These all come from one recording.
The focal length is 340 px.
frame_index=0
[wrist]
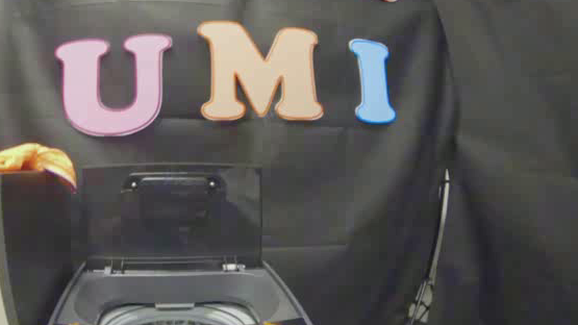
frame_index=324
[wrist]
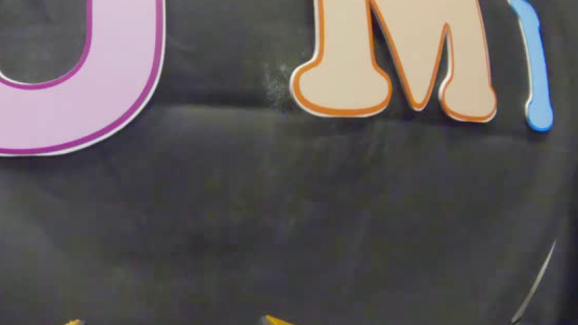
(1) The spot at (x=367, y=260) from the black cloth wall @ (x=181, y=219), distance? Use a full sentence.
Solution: In the real scene, the spot at (x=367, y=260) and the black cloth wall @ (x=181, y=219) are separated by 20.2 cm, point to point.
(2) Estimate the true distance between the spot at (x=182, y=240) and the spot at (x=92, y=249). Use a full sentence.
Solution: Between the spot at (x=182, y=240) and the spot at (x=92, y=249), the distance is 8.1 cm.
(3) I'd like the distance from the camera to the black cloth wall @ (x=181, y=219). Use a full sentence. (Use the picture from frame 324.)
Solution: The estimated depth of the black cloth wall @ (x=181, y=219) from the camera is 27.0 cm.
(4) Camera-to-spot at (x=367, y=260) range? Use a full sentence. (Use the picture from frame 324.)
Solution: From the lens, the spot at (x=367, y=260) is about 34.4 cm away.
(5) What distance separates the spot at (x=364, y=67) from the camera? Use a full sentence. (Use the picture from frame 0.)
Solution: In camera coordinates, the spot at (x=364, y=67) has a depth of 99.3 cm.
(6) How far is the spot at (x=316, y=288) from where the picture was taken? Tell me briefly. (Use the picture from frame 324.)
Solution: The spot at (x=316, y=288) is at a depth of 33.0 cm.
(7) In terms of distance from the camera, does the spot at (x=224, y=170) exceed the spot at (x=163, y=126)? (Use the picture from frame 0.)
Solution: no
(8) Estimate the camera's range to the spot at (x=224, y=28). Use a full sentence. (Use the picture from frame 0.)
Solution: The distance from the camera to the spot at (x=224, y=28) is 82.2 cm.
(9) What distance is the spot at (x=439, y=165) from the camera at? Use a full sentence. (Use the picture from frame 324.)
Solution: In camera coordinates, the spot at (x=439, y=165) has a depth of 35.5 cm.
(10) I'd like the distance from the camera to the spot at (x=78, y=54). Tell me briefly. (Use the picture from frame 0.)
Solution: The depth of the spot at (x=78, y=54) is 71.6 cm.
